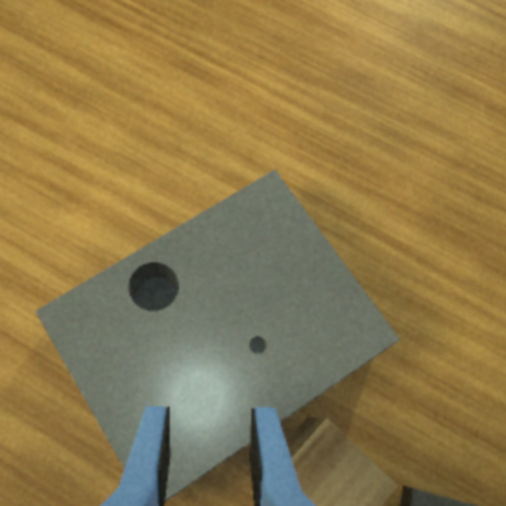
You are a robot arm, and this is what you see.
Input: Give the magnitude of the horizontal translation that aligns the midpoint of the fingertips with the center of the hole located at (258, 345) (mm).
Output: 31
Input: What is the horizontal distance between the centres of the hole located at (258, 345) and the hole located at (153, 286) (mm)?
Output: 39
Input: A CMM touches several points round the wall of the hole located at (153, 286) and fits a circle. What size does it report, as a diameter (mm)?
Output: 17
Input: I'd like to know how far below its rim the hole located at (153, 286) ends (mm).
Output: 21
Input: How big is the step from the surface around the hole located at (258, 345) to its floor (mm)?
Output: 5
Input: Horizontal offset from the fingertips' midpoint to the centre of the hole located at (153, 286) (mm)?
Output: 49
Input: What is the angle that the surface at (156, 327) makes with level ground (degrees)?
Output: 0
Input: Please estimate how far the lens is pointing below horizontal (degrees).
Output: 71
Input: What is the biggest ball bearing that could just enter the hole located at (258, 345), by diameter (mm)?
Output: 6
